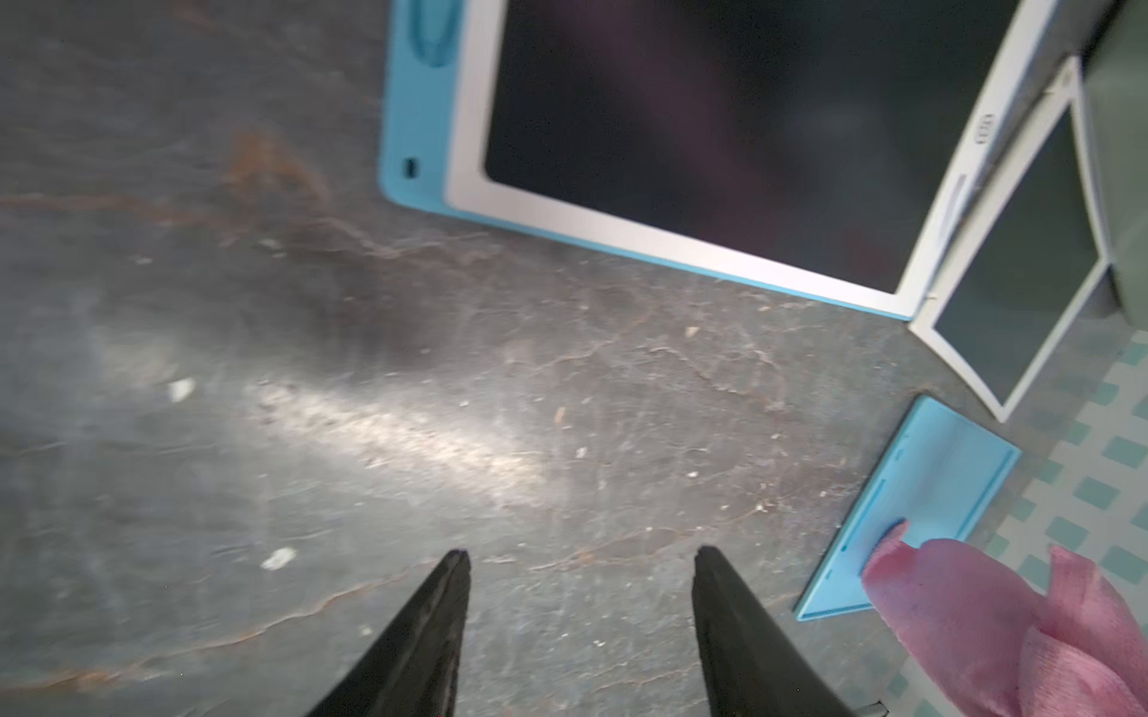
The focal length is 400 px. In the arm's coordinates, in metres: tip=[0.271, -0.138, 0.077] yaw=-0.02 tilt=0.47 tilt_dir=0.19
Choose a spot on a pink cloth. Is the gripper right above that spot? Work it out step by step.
Pink cloth: at (1018, 653)
Spot straight below the gripper: (499, 434)
Error right in the picture ≈ 0.288 m
Error up in the picture ≈ -0.173 m
Picture right, in the arm's axes = (cos(yaw), sin(yaw)) = (cos(-0.02), sin(-0.02)) = (1.000, -0.020)
Picture up, in the arm's axes = (-sin(yaw), cos(yaw)) = (0.020, 1.000)
Move = error right × picture right + error up × picture up = 0.288 × (1.000, -0.020) + (-0.173) × (0.020, 1.000) = (0.285, -0.179) m
Goal = tip + move = (0.271, -0.138) + (0.285, -0.179) = (0.556, -0.317) m
Length of the move = √(0.285² + (-0.179)²) = 0.337 m
Lined up (within 0.02 m)? 0.337 ≥ 0.02, so no
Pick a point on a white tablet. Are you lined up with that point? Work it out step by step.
White tablet: at (755, 143)
Spot straight below the gripper: (499, 434)
Error right in the picture ≈ 0.104 m
Error up in the picture ≈ 0.095 m
Picture right, in the arm's axes = (cos(yaw), sin(yaw)) = (cos(-0.02), sin(-0.02)) = (1.000, -0.020)
Picture up, in the arm's axes = (-sin(yaw), cos(yaw)) = (0.020, 1.000)
Move = error right × picture right + error up × picture up = 0.104 × (1.000, -0.020) + 0.095 × (0.020, 1.000) = (0.106, 0.093) m
Goal = tip + move = (0.271, -0.138) + (0.106, 0.093) = (0.377, -0.045) m
Length of the move = √(0.106² + 0.093²) = 0.141 m
Lined up (within 0.02 m)? 0.141 ≥ 0.02, so no
